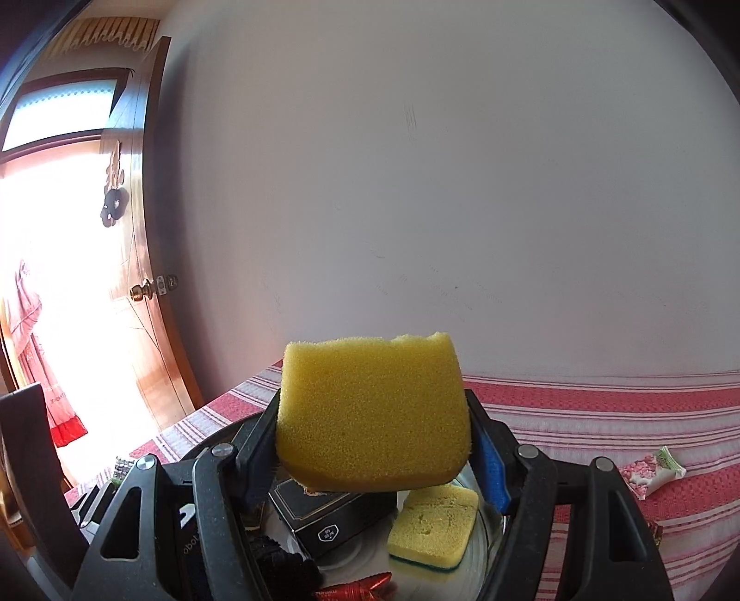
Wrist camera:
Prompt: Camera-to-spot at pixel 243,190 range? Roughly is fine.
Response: 0.53 m.

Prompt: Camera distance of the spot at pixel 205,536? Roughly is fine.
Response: 0.04 m.

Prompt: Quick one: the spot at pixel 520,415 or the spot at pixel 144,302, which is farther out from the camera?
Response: The spot at pixel 144,302.

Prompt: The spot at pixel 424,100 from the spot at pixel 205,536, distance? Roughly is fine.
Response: 0.47 m.

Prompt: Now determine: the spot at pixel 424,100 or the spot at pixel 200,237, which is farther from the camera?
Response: The spot at pixel 200,237.

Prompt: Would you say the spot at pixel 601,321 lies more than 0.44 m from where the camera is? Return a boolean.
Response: False

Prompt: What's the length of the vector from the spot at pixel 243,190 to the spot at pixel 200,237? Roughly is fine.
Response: 0.24 m.

